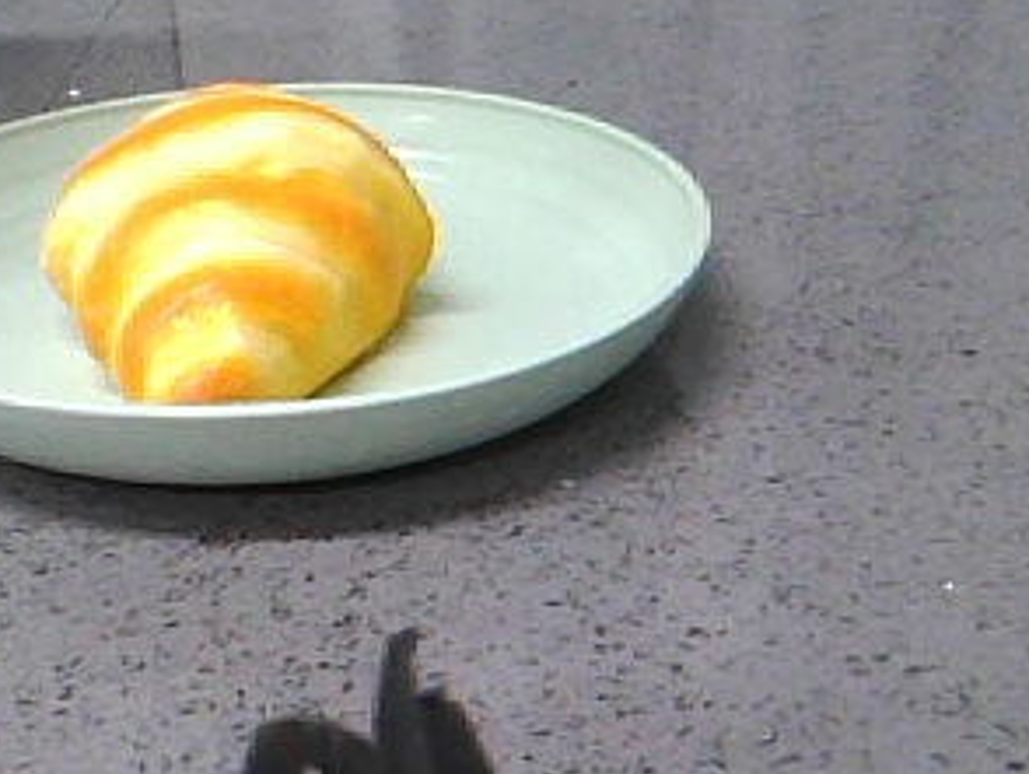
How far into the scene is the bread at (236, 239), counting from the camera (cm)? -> 33.8
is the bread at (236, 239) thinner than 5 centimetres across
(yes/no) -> No.
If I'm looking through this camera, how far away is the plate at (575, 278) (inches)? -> 15.5
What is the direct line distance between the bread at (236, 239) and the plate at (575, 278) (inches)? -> 3.7
